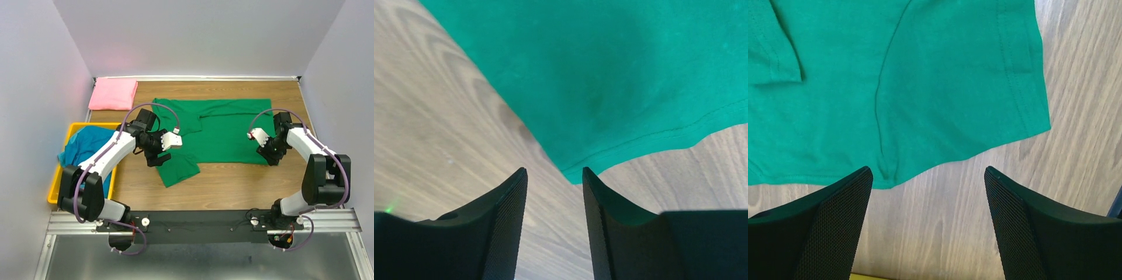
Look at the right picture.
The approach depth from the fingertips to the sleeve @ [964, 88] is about 88mm.
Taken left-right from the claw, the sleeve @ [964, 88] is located 31mm right.
